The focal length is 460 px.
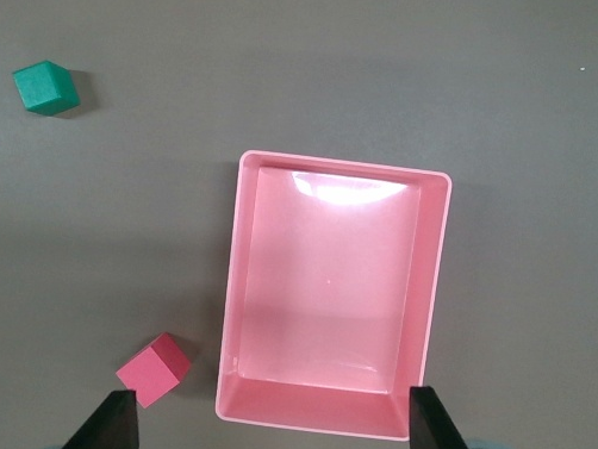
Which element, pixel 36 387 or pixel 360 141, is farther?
pixel 36 387

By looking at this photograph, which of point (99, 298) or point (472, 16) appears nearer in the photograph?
point (472, 16)

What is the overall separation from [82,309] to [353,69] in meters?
0.49

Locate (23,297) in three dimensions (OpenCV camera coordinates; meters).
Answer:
(-0.388, 0.102, 0.647)

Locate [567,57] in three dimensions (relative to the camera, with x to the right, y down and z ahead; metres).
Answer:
(0.349, -0.217, 0.591)

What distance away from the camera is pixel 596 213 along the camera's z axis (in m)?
0.61

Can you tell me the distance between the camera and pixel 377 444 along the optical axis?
648mm

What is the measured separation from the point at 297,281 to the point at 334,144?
191mm

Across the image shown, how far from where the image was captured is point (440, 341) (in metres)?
0.63

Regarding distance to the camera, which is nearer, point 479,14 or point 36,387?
point 479,14

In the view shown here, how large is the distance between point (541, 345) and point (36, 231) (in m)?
0.72

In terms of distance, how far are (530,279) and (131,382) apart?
54.4 cm

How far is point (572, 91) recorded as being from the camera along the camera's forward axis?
0.59 m

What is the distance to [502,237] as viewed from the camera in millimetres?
615

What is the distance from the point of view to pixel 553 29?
0.59 metres

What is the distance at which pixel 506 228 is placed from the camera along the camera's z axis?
2.012ft

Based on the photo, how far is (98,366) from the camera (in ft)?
2.14

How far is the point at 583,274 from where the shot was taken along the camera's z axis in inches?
24.21

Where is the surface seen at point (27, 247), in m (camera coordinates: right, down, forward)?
(-0.377, 0.032, 0.641)

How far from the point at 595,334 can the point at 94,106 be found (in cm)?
74.8

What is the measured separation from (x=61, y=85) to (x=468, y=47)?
522 mm
